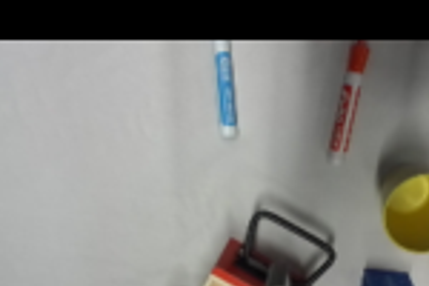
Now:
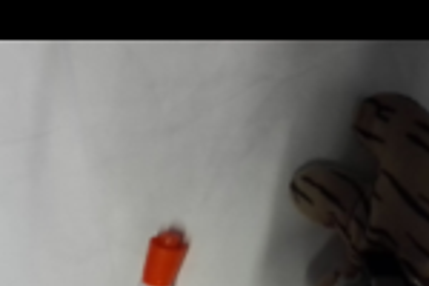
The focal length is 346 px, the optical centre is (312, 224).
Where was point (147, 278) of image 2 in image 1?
[352, 67]
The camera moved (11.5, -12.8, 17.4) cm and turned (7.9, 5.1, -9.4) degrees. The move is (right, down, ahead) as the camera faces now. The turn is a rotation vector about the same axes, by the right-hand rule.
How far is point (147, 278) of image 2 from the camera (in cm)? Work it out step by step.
In image 1: (352, 67)
Lens distortion: small
With the camera's turn undone = (352, 67) rotated by (-7.9, -5.1, 9.4) degrees = (340, 128)
Parallax in x = 340 − 147 = 193 px
Pixels from centre = 340 − 312 = 28 px
Depth = (focal length × move right − pixels from centre × move ahead) ÷ parallax = (346 × 11.5 − 28 × 17.4) ÷ 193 = (3979 − 487.2) ÷ 193 = 3491.8 ÷ 193 = 18.1 cm
